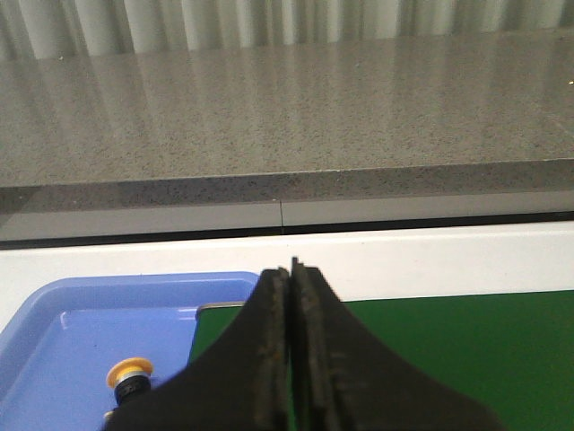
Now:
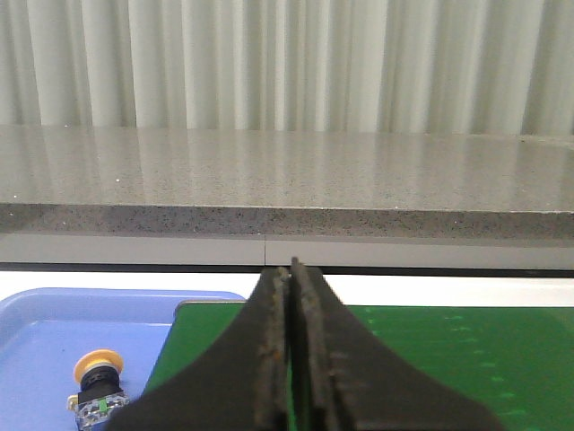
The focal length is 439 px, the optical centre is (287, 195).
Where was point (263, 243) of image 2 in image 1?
[279, 207]
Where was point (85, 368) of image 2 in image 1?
[117, 378]
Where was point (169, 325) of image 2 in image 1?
[193, 307]
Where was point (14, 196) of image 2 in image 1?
[19, 176]
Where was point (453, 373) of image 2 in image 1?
[476, 386]
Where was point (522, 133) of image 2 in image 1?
[561, 24]
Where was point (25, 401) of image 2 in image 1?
[68, 406]
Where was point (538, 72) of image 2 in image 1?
out of view
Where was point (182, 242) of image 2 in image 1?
[197, 211]
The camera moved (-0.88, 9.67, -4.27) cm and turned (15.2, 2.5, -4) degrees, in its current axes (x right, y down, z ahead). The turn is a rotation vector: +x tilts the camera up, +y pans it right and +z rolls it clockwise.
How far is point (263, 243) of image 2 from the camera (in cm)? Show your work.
Same point in image 1: (279, 207)
Lens distortion: small
Corrected for the turn = (279, 207) rotated by (-15.2, -2.5, 4) degrees = (254, 326)
Shift in y = 326 − 243 = 83 px
Pixels from centre = 326 − 195 = 131 px
Depth = (focal length × move down − pixels from centre × move ahead) / shift = (439 × 9.67 − 131 × (-4.27)) / 83 = (4245.13 − (-559.37)) / 83 = 4804.5 / 83 = 57.9 cm
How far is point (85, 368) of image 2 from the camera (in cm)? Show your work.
Same point in image 1: (117, 378)
Lens distortion: small
Corrected for the turn = (117, 378) rotated by (-15.2, -2.5, 4) degrees = (45, 525)
Shift in y = 525 − 368 = 157 px
Pixels from centre = 525 − 195 = 330 px
Depth = (focal length × move down − pixels from centre × move ahead) / shift = (439 × 9.67 − 330 × (-4.27)) / 157 = (4245.13 − (-1409.1)) / 157 = 5654.23 / 157 = 36.0 cm
